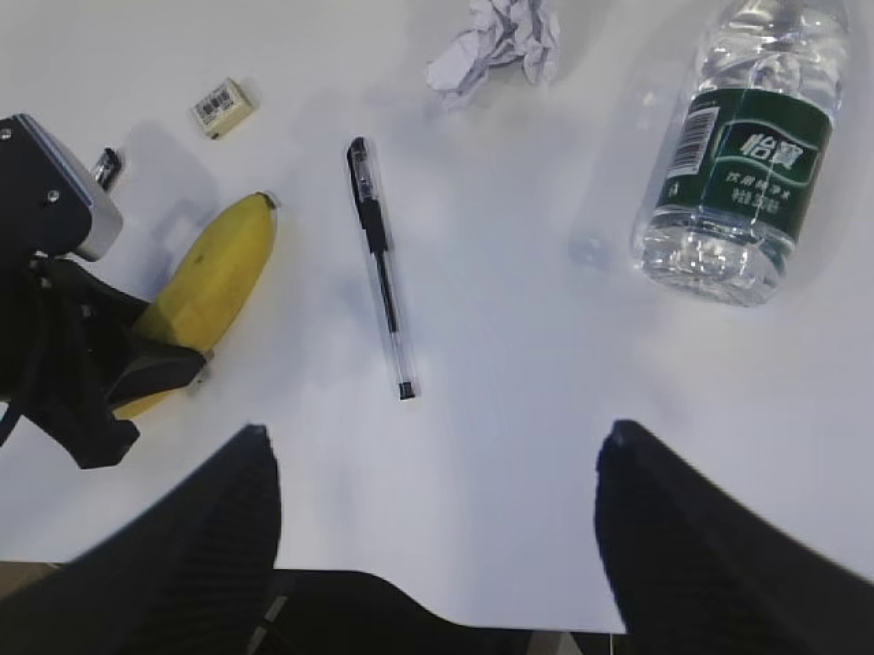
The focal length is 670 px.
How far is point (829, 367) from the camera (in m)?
0.311
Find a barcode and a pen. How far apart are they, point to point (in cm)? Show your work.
Barcode: pixel (220, 104), depth ≈ 40.7 cm
Pen: pixel (380, 266), depth ≈ 37.4 cm
Difference across the image ≈ 14.1 cm
Depth difference = 40.7 − 37.4 = 3.3 cm
Straight-line distance = √(difference across the image² + depth difference²) = √(14.1² + 3.3²) = 14.5 cm
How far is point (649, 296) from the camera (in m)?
0.337
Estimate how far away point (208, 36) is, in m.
0.430
